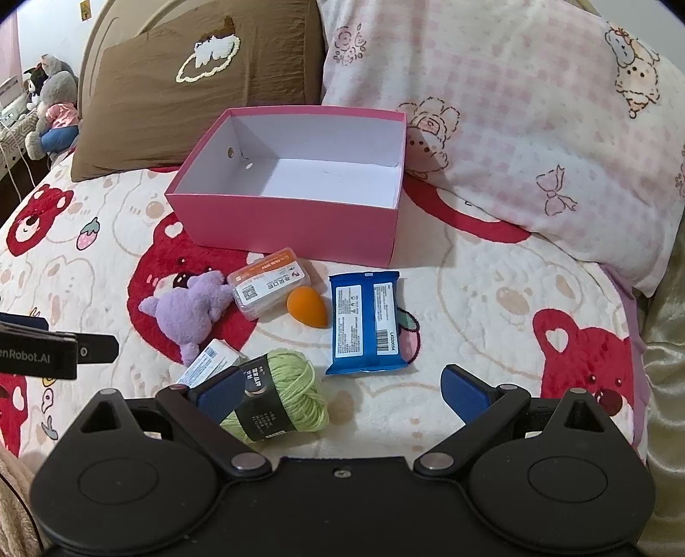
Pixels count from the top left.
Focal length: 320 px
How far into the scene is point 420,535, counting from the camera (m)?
0.039 m
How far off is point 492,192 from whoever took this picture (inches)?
16.1 in
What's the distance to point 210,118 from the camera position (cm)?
45.0 cm
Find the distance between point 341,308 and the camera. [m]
0.354 m
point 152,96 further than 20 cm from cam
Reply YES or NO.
YES
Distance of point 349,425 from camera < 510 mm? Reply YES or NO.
YES
